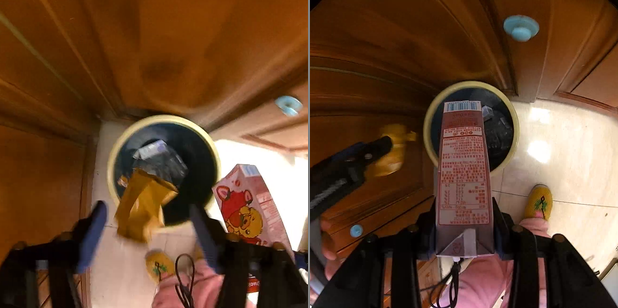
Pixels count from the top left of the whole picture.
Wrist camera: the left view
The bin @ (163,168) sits 48.4 cm from the camera.
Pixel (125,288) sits 50.3 cm from the camera.
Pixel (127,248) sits 52.1 cm from the camera.
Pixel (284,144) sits 41.8 cm from the camera.
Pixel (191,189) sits 45.4 cm from the camera.
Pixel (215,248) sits 7.8 cm from the camera.
